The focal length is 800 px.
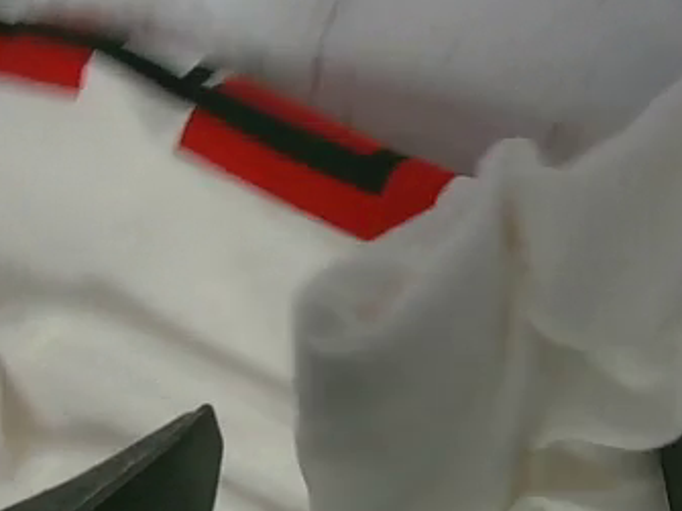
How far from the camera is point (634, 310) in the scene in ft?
0.41

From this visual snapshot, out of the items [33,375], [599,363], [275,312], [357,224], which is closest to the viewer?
[599,363]

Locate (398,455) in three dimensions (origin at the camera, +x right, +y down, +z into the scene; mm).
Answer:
(10, 34, 134)

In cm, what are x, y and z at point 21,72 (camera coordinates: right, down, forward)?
(-8.0, -4.6, 21.9)

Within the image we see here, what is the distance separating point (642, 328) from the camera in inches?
4.88

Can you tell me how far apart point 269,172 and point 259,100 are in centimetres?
1.6

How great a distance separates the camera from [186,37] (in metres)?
0.19

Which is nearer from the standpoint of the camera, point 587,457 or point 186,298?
point 587,457

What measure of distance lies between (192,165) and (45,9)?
0.189 ft

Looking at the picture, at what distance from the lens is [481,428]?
5.27 inches

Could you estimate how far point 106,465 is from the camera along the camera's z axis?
0.391 feet

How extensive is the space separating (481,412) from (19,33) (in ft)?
0.52

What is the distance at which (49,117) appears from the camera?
221 mm

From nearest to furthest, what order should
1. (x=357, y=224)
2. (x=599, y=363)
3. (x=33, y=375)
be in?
(x=599, y=363) → (x=357, y=224) → (x=33, y=375)

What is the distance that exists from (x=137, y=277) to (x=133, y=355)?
0.02 m

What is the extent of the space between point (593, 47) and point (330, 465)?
0.277 feet

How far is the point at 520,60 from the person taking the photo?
0.470ft

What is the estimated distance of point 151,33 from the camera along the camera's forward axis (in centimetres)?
19.5

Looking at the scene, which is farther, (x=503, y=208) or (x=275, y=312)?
(x=275, y=312)

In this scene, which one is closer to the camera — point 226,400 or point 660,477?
point 660,477

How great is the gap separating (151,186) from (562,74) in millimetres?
110

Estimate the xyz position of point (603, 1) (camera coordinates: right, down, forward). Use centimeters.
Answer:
(4.4, -4.2, 13.1)

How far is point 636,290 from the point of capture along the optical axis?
123mm
